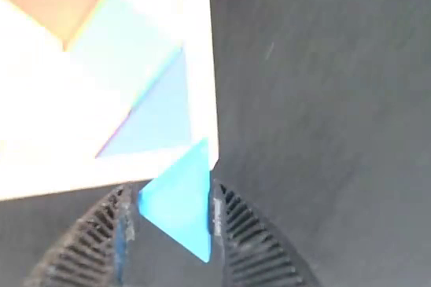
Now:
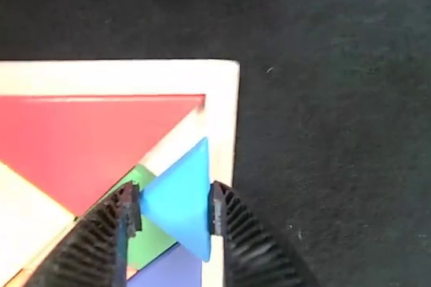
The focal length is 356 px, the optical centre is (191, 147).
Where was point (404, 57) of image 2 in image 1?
out of view
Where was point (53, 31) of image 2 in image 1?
out of view
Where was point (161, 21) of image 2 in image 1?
out of view
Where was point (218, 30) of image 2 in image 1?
out of view
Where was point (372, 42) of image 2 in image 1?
out of view
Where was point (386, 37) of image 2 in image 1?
out of view
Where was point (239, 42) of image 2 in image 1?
out of view
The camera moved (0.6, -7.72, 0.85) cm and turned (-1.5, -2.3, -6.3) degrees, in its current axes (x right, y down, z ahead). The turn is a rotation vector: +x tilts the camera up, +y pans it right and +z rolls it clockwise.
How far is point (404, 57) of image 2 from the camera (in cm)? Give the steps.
Match in image 1: out of view, so can't triangulate
Depth by eye: about 13.1 cm
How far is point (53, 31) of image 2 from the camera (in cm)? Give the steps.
Match in image 1: out of view, so can't triangulate
Depth by eye: about 11.8 cm
